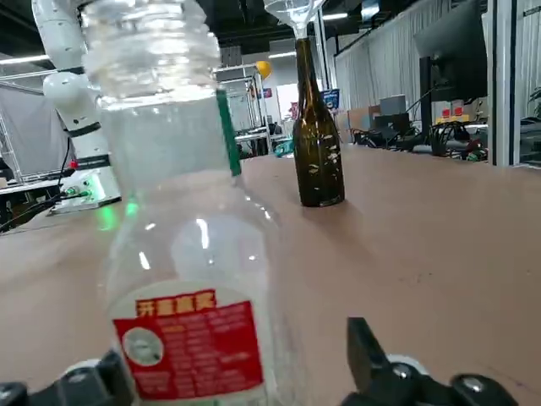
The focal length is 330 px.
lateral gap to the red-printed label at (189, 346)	Left by 12 mm
